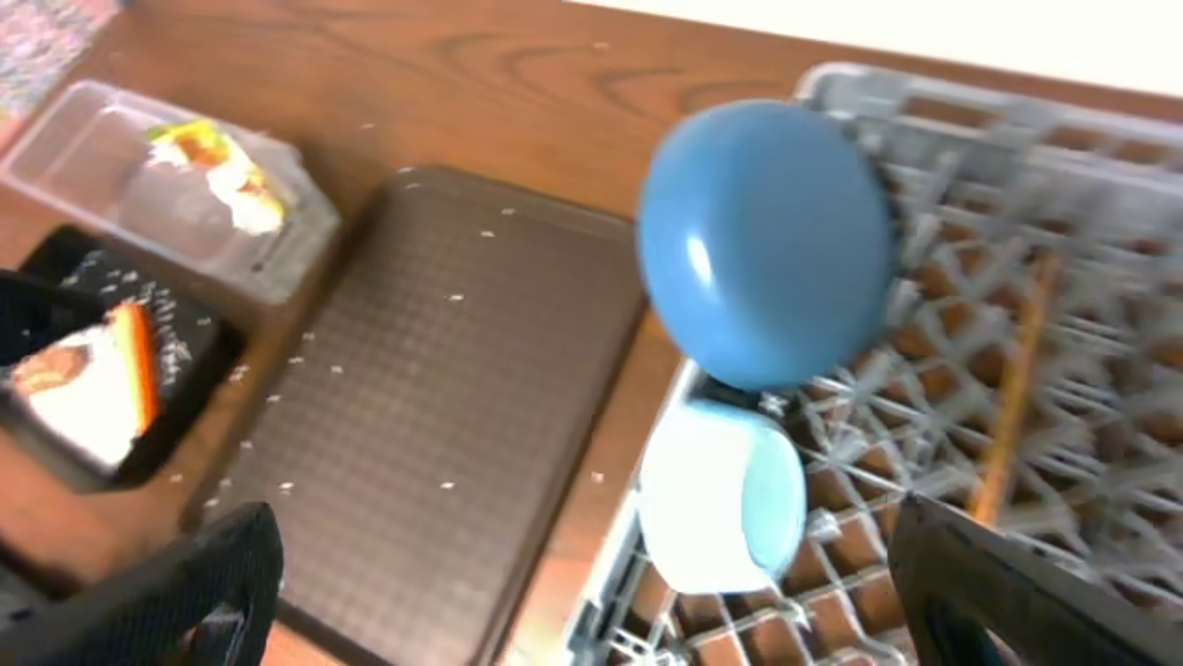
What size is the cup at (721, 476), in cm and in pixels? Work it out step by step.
Actual size ~ 10.8 cm
Opposite edges: (721, 404), (721, 594)
Size in the image = 594 - 404 = 190 px
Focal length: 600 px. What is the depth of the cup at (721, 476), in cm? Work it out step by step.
Depth = focal length * actual size / size in the image = 600 * 10.8 / 190 = 34.1 cm
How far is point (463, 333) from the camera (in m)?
0.530
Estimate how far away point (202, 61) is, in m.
0.756
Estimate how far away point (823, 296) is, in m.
0.373
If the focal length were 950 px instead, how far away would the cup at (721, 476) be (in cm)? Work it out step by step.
Depth = focal length * actual size / size in the image = 950 * 10.8 / 190 = 54.0 cm
